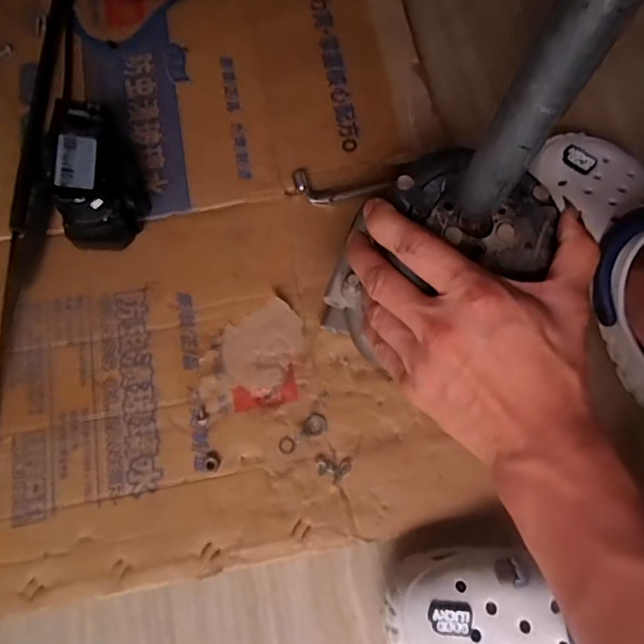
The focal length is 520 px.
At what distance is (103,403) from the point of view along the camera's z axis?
0.455 metres

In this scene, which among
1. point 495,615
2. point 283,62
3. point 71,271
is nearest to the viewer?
point 495,615

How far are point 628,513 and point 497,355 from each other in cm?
8.5

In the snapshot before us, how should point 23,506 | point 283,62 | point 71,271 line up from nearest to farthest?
point 23,506 < point 71,271 < point 283,62

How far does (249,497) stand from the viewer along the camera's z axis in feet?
1.413

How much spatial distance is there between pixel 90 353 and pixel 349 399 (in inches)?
9.36

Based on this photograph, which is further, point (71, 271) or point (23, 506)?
point (71, 271)

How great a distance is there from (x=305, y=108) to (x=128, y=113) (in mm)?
186

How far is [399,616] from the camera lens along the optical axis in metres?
0.373

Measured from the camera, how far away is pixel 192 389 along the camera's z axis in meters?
0.457

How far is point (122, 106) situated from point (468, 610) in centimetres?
55.9

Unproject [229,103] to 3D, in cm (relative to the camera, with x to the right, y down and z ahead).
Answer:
(-9.7, -23.0, 54.4)

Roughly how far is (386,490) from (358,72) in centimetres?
42.8

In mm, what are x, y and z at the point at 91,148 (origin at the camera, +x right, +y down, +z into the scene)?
(-197, -148, 441)

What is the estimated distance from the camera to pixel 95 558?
414mm

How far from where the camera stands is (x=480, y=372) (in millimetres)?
254

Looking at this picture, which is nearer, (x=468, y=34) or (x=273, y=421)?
(x=273, y=421)

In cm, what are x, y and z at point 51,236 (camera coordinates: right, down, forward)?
(-25.8, -8.1, 49.3)

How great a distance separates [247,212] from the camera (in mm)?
505

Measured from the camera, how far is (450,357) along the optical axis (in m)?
0.259

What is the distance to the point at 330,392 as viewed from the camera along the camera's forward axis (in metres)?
0.463

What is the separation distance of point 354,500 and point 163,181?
1.171ft

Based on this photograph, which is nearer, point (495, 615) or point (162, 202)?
point (495, 615)
